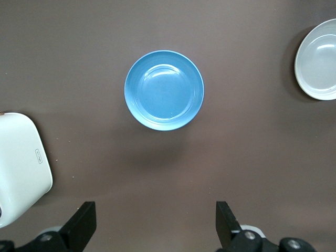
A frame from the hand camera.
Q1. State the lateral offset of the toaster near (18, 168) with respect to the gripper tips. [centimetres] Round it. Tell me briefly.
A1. Approximately 32 cm left.

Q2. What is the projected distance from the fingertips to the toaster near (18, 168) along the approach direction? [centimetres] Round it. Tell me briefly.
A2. 27 cm.

